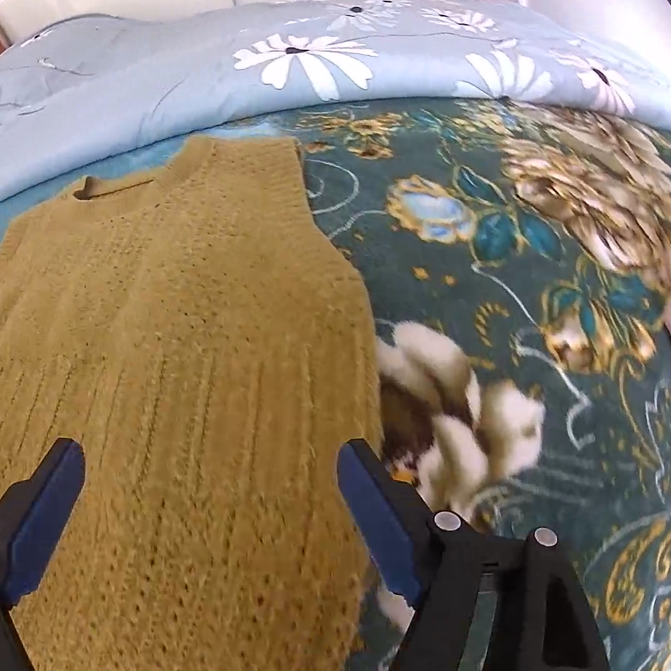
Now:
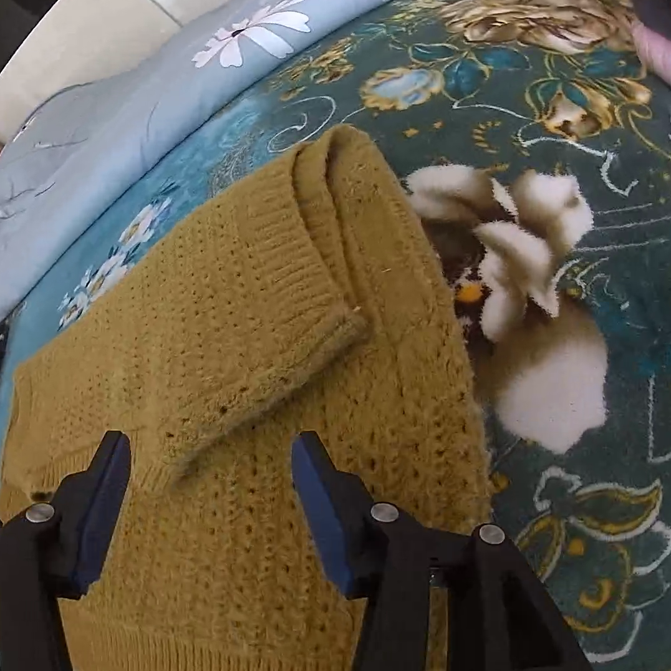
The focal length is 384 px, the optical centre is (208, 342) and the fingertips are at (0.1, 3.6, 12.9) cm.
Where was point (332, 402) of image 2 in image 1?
[240, 529]
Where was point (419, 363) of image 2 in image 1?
[328, 536]
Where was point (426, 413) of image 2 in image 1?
[318, 583]
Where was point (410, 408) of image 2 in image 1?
[306, 571]
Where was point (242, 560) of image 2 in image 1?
[127, 631]
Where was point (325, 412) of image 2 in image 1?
[231, 535]
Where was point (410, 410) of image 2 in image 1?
[306, 573]
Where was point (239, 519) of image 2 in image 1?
[129, 597]
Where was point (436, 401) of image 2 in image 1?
[330, 577]
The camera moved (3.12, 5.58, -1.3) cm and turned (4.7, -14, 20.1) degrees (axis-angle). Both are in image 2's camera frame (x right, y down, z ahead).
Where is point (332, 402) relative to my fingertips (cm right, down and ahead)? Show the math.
Match in image 1: (240, 529)
Lens distortion: too large to triangulate
Estimated depth ≈ 14.7 cm
Right of the camera ≈ 5.0 cm
Down from the camera ≈ 2.4 cm
From the fingertips = (right, down, depth) − fingertips = (5.0, 2.4, 14.7) − (0.1, 3.6, 12.9) = (4.9, -1.2, 1.8) cm
Between the fingers? no
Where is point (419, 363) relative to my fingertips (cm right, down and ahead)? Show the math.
Match in image 1: (328, 536)
Lens distortion: too large to triangulate
Estimated depth ≈ 12.4 cm
Right of the camera ≈ 7.7 cm
Down from the camera ≈ 0.8 cm
From the fingertips = (right, down, depth) − fingertips = (7.7, 0.8, 12.4) − (0.1, 3.6, 12.9) = (7.6, -2.8, -0.5) cm
Between the fingers? no
